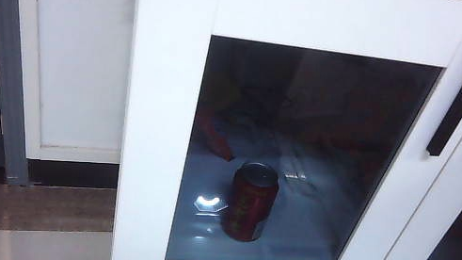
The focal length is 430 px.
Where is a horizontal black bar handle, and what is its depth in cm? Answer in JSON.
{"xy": [437, 146], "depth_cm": 50.4}
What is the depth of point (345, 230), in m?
0.609
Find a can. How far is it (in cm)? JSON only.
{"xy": [254, 179], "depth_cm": 58.9}
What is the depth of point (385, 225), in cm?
59.6
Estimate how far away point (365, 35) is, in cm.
42.7
